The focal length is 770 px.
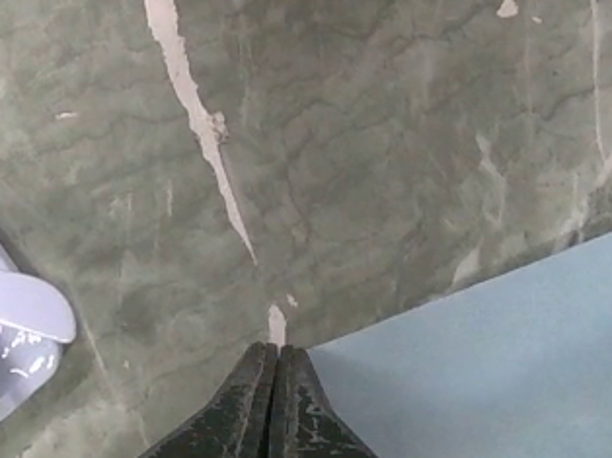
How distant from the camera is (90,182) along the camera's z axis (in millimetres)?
155

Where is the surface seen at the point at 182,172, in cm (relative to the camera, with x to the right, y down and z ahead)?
(-2.5, -1.1, 15.7)

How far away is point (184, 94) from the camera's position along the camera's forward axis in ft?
0.519

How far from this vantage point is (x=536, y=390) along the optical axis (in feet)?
0.510

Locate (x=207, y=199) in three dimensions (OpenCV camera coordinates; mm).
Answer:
(-20, -6, 156)

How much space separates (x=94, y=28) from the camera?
158mm

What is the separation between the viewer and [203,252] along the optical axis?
0.510 feet

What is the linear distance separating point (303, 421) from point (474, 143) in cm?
8.3

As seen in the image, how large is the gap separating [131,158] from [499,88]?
0.256 ft

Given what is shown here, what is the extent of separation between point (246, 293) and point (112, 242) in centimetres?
2.9

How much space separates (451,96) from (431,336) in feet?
0.165

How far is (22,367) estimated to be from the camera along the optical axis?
0.466 ft

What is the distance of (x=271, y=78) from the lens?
160mm

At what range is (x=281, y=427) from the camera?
99 mm

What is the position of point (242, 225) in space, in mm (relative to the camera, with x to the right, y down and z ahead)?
(-13, -1, 156)

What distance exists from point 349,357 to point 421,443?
2.3cm

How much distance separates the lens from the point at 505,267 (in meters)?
0.159

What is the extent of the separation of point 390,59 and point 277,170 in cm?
3.3
